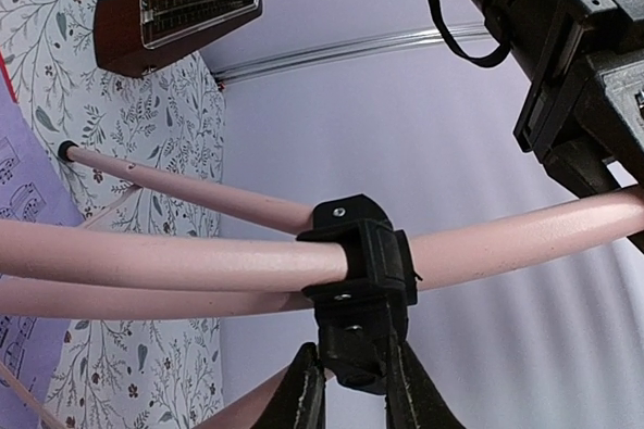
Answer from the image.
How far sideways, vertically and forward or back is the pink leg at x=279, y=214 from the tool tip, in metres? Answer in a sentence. Relative to the gripper's fingertips, the pink leg at x=279, y=214 is positioned 0.030 m left, 0.007 m up and 0.063 m forward.
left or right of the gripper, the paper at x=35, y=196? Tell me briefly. The paper is positioned to the gripper's left.
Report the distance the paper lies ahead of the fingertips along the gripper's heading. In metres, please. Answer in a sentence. The axial distance from the jaws to the paper is 0.144 m.
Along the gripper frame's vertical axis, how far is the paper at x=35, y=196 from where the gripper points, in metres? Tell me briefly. Move the gripper 0.038 m down.
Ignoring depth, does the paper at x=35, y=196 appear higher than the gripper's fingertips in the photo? Yes.
